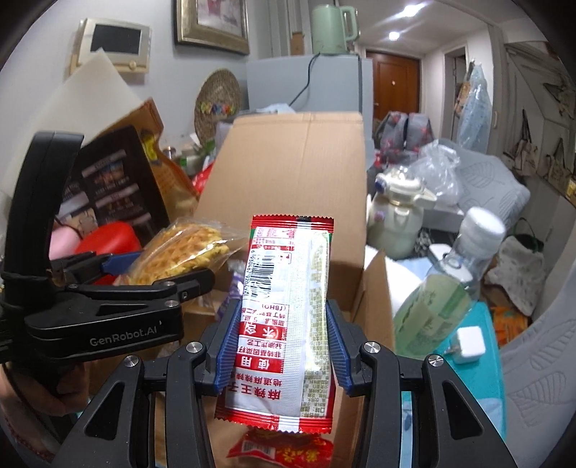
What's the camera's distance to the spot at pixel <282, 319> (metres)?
0.109 metres

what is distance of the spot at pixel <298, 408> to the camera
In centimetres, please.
8.5 centimetres

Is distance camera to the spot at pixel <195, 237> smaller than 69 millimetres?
No

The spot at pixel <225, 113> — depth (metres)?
0.533 metres

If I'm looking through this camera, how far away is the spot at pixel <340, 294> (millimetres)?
271 millimetres

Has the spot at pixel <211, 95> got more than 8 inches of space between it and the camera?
Yes

